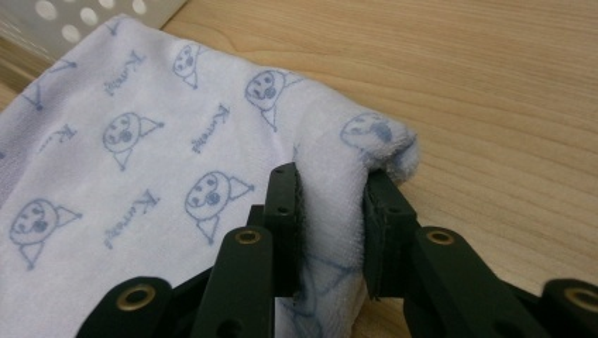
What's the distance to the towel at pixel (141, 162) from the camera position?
The depth is 4.7 in.
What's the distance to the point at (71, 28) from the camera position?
The depth is 7.0 in.
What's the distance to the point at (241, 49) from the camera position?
The depth is 7.5 in.
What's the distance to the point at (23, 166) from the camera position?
The depth is 5.4 in.
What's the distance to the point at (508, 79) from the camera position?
The depth is 5.3 in.
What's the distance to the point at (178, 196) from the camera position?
The depth is 4.1 in.
